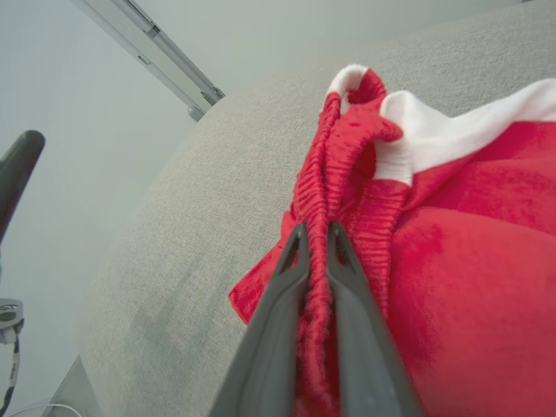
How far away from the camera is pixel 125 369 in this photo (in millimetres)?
285

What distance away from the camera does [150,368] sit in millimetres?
256

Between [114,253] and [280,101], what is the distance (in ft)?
1.076

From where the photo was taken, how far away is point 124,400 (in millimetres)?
266

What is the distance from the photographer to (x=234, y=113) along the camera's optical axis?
0.442m

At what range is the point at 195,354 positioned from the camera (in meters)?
0.221

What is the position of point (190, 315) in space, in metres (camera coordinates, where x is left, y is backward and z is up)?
(0.072, -0.246, -0.090)

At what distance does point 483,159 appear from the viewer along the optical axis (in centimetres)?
12.6

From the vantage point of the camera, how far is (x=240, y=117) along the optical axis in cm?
41.3

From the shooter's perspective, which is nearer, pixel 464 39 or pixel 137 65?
pixel 464 39

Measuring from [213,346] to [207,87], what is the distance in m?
1.085

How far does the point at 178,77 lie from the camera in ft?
3.480

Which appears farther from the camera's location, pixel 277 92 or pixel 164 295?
pixel 277 92

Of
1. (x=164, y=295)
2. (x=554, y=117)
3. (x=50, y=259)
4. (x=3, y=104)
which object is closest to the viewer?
(x=554, y=117)

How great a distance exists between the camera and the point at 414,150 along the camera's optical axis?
12.2 centimetres

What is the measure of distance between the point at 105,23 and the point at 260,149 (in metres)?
0.917

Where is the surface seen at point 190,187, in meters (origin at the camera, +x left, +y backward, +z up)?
(0.111, -0.381, 0.027)

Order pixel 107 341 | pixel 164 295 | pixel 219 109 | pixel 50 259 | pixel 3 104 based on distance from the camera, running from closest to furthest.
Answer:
1. pixel 164 295
2. pixel 107 341
3. pixel 219 109
4. pixel 3 104
5. pixel 50 259

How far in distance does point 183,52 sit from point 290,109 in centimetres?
87.1

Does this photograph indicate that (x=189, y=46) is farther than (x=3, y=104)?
Yes

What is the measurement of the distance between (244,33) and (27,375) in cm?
121.2

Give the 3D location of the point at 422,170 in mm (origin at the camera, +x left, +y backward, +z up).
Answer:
(-65, -122, 17)

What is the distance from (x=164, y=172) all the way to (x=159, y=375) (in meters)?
0.344
